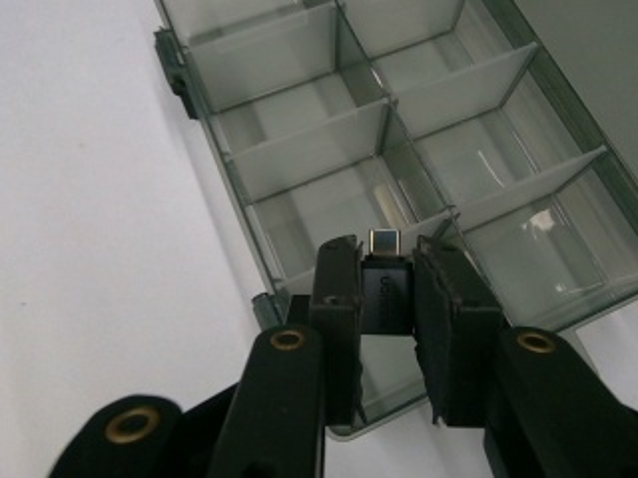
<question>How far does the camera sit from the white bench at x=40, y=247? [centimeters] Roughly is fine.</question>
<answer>19 cm</answer>
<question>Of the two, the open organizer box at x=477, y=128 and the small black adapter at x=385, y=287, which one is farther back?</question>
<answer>The open organizer box</answer>
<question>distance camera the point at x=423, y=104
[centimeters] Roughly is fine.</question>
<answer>17 cm</answer>
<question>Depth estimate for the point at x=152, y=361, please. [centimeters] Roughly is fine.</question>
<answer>17 cm</answer>
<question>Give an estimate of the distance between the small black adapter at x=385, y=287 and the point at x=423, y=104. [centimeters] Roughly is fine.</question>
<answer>11 cm</answer>
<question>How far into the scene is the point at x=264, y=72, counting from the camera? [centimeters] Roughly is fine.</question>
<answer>19 cm</answer>
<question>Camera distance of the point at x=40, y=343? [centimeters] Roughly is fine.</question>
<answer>18 cm</answer>
